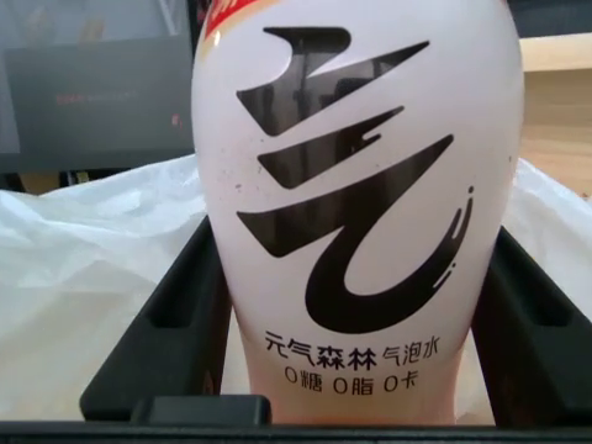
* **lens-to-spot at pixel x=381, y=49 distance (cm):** 6.0
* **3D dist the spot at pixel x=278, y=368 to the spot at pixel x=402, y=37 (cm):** 7.0
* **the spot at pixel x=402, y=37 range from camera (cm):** 6.1
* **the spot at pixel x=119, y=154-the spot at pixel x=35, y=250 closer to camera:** spot at pixel x=35, y=250
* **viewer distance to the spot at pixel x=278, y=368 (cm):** 9.0
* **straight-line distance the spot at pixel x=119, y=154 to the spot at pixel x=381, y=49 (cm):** 33.3
